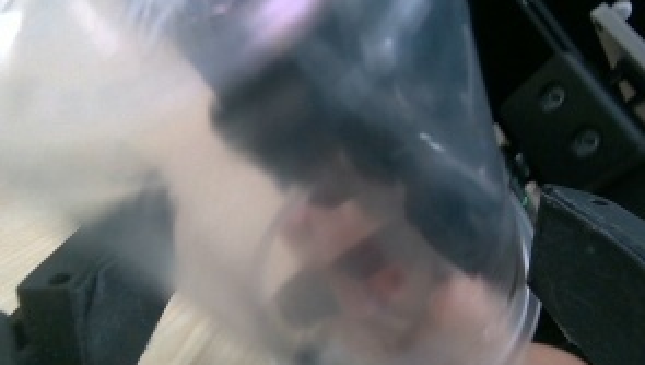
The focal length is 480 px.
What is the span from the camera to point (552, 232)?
0.09 metres

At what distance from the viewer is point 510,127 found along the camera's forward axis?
171 mm

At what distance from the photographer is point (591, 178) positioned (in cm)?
15.1

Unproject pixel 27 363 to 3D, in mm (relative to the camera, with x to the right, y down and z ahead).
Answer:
(-40, 25, 63)

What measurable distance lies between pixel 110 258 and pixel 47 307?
11mm

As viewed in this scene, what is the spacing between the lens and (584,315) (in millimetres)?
83

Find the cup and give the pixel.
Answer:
(280, 173)

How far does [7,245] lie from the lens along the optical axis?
0.681ft

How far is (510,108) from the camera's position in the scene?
17.0 centimetres

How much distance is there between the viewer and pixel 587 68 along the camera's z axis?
0.16 metres

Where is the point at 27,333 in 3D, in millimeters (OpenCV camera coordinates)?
(-41, 21, 63)

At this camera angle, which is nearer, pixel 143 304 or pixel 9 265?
pixel 143 304

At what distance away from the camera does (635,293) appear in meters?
0.07

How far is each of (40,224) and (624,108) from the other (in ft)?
0.82

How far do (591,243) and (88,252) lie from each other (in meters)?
0.08
